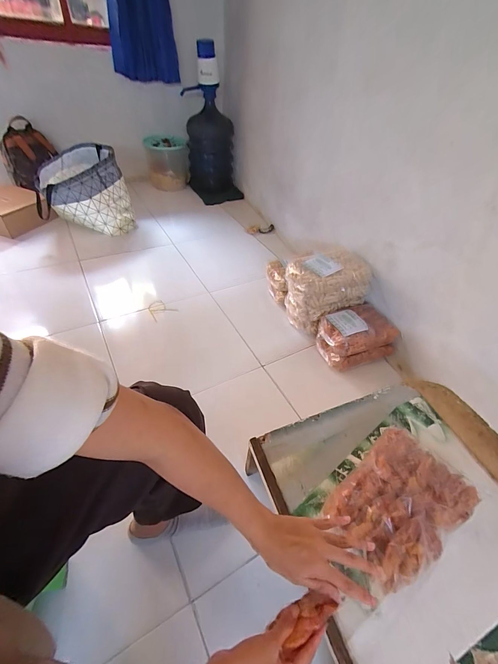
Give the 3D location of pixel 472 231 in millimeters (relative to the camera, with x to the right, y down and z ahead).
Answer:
(496, -222, 655)

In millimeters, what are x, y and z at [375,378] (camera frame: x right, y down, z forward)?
(388, 143, 910)

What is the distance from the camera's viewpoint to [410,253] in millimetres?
827

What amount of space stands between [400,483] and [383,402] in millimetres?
186

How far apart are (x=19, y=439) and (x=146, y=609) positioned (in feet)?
1.791

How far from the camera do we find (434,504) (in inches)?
18.42

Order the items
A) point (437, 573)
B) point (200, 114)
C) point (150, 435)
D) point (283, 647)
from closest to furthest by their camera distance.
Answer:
point (150, 435) < point (283, 647) < point (437, 573) < point (200, 114)

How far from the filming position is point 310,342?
101.2 centimetres

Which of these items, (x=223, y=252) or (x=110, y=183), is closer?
(x=110, y=183)

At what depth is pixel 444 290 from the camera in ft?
2.469

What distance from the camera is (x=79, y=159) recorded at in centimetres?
135.6

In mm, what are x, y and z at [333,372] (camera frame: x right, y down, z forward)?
(264, 126, 917)

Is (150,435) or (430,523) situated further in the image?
(430,523)

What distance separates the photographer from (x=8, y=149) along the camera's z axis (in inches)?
54.44

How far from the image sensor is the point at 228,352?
1046mm

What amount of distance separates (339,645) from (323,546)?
0.460 ft

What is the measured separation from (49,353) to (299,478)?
0.477 meters

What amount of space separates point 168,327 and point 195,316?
10.2 centimetres

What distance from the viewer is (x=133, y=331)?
102.9cm

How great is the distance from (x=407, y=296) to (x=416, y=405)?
354 millimetres

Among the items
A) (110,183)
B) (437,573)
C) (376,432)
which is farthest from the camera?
(110,183)

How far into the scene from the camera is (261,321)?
4.025ft

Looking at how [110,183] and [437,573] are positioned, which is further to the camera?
[110,183]
